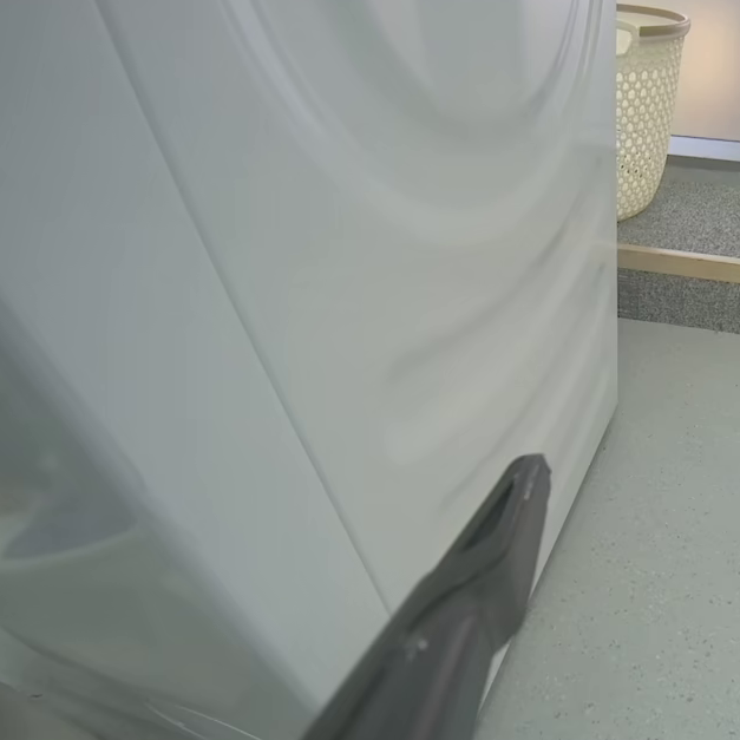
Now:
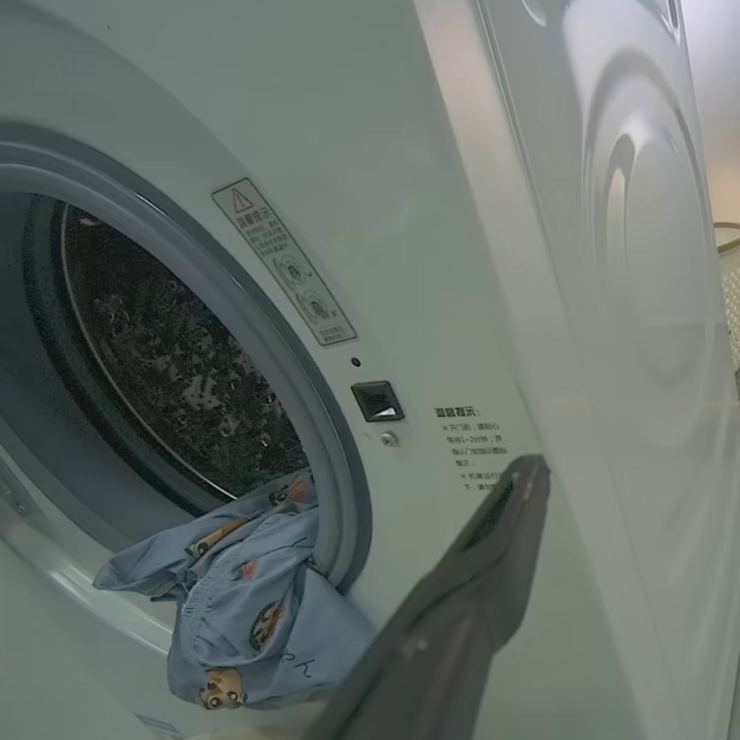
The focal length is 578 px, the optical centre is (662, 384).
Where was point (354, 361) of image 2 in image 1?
out of view
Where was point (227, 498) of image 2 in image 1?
out of view
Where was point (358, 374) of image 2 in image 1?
out of view
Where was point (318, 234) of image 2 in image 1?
out of view
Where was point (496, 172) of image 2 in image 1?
out of view
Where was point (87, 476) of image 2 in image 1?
out of view
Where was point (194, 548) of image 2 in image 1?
out of view
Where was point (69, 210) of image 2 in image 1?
out of view
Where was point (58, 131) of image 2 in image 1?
out of view
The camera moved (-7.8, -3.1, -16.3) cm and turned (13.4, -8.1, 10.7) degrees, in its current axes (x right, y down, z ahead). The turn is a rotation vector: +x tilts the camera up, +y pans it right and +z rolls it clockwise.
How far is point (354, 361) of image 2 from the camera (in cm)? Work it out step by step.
Match in image 1: out of view, so can't triangulate
Depth by eye ~ 30.5 cm
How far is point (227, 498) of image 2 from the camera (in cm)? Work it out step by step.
Match in image 1: out of view, so can't triangulate
Depth by eye ~ 52.9 cm
